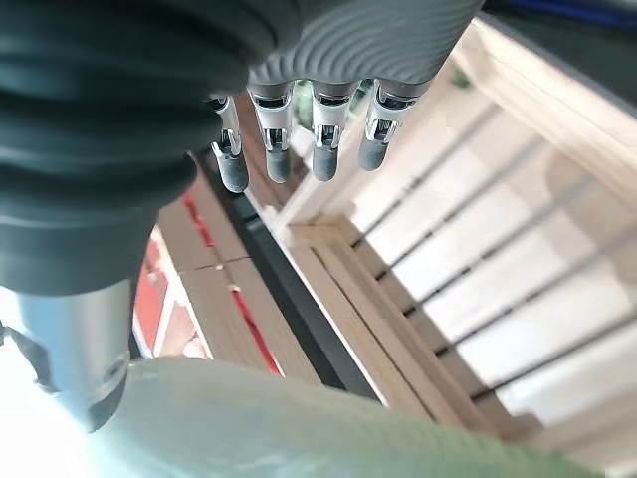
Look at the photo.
1. Next, the distance between the spot at pixel (x=134, y=435) and the spot at pixel (x=111, y=230). Measure in cm. Use a full sentence.
The actual distance between the spot at pixel (x=134, y=435) and the spot at pixel (x=111, y=230) is close to 16.2 cm.
2. Range to the spot at pixel (x=367, y=263)? Measure in cm. Use a full sentence.
The z-distance from the camera to the spot at pixel (x=367, y=263) is 62.3 cm.
3. Which is nearer in depth, the spot at pixel (x=111, y=230) or the spot at pixel (x=370, y=142)? Use a full sentence.
Of the spot at pixel (x=370, y=142) and the spot at pixel (x=111, y=230), the one nearer the lens is the spot at pixel (x=111, y=230).
4. The spot at pixel (x=239, y=71) to the spot at pixel (x=370, y=142), how far? Measure in cm. Use a full sentence.
Going straight from the spot at pixel (x=239, y=71) to the spot at pixel (x=370, y=142) covers 12.9 cm.
5. distance camera the spot at pixel (x=456, y=97)
Measure in cm. Use a full sentence.
Seen from the camera, the spot at pixel (x=456, y=97) lies at a depth of 46.4 cm.
6. how far away is the spot at pixel (x=239, y=71) from the camera in this shot
Measure in cm. Use a full sentence.
The photo places the spot at pixel (x=239, y=71) at a depth of 5.9 cm.
